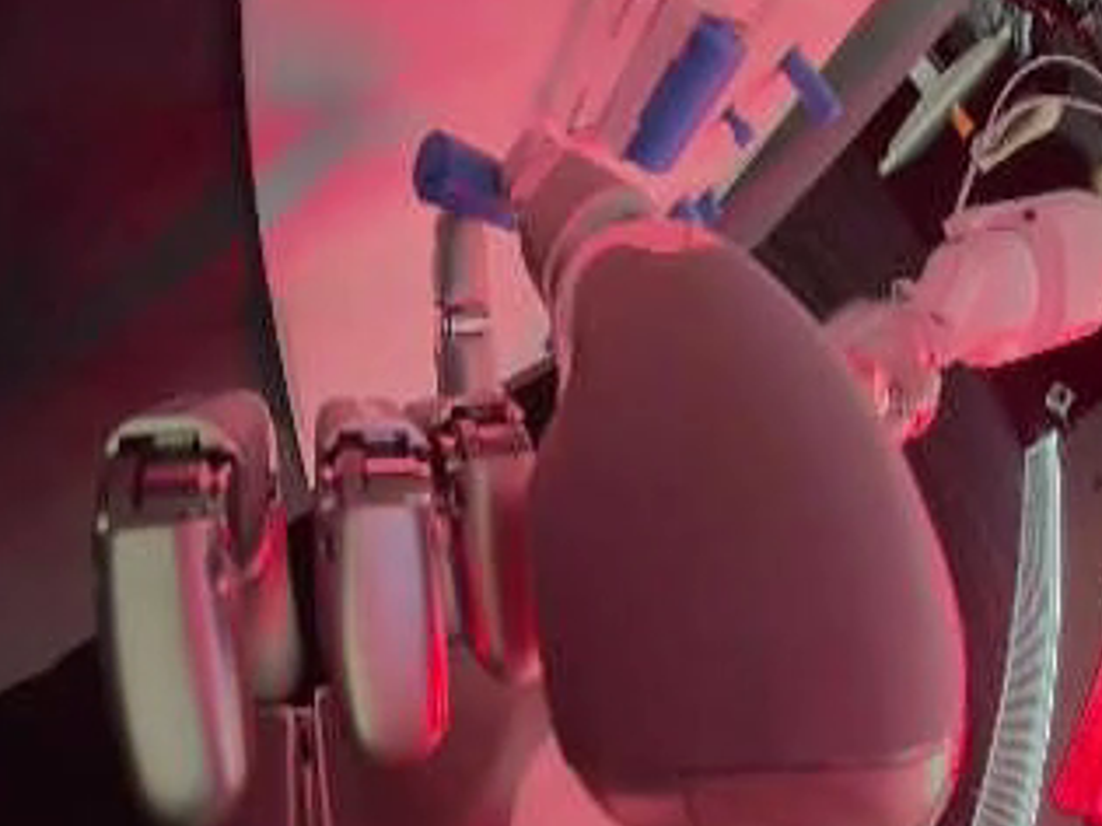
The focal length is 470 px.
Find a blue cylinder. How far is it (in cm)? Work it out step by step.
Pixel: (697, 75)
Opposite edges: (644, 165), (731, 21)
Apparent size = √((731 − 644)² + (165 − 21)²) = 168 px
Physical size ≈ 6.3 cm
Depth = focal length × physical size ÷ apparent size = 470 × 6.3 ÷ 168 = 17.6 cm
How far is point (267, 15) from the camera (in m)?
0.088
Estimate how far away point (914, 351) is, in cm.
30.8
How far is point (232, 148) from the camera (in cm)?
10.9
